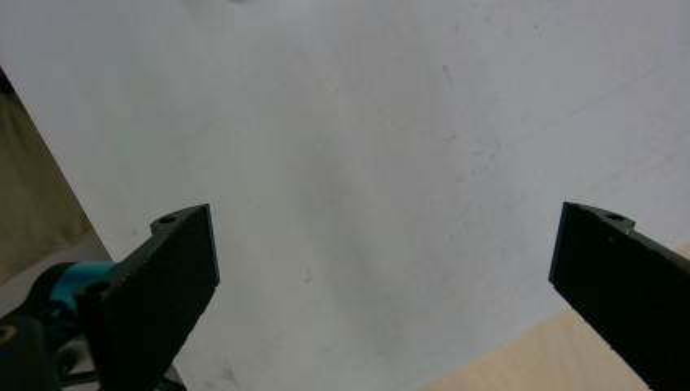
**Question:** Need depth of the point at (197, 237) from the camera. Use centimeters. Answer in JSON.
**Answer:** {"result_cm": 9.0}

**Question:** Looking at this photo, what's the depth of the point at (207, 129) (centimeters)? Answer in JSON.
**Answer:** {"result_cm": 21.2}

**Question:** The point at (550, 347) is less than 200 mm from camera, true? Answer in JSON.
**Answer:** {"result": false}

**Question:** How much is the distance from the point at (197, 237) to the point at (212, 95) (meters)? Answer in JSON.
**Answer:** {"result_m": 0.146}

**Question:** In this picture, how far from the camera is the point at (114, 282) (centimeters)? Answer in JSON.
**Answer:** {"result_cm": 6.1}

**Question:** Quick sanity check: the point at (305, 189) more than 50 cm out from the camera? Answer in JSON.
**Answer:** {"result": false}

